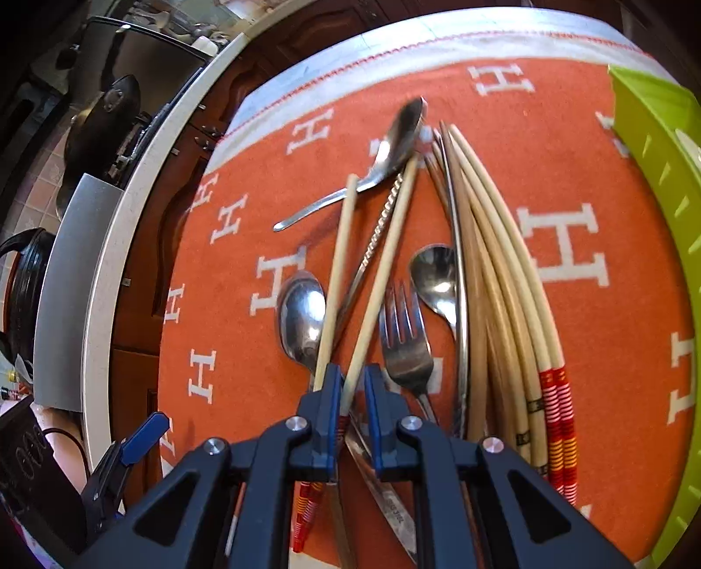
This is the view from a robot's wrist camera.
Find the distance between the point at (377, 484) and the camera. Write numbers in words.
eleven centimetres
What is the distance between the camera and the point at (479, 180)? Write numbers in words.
twelve centimetres
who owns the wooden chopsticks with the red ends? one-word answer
Unknown
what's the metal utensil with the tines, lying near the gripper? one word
Fork
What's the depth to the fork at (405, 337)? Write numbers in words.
eleven centimetres
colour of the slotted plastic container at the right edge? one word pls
Green
